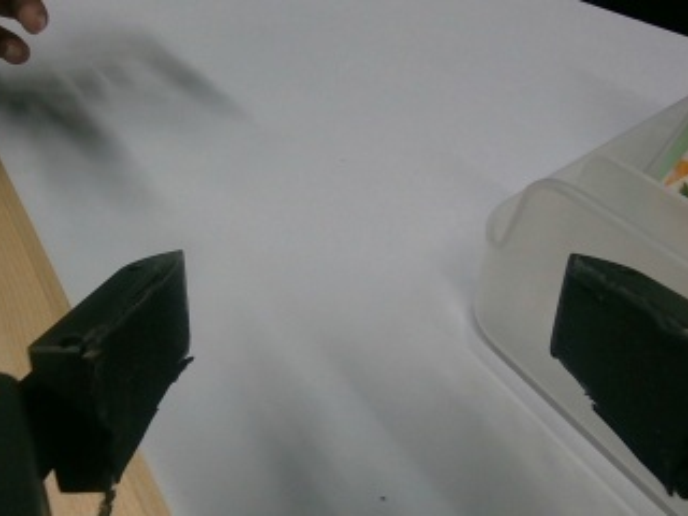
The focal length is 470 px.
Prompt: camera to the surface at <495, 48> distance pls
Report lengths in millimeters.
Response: Approx. 385 mm

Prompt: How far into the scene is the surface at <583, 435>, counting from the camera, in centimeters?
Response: Approx. 17.2 cm

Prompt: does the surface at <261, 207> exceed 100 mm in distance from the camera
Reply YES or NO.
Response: YES

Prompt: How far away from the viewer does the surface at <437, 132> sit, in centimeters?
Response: Approx. 30.2 cm

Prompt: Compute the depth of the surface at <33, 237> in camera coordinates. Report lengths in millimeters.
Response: Approx. 236 mm

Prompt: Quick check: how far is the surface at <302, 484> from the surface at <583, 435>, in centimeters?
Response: Approx. 10.3 cm

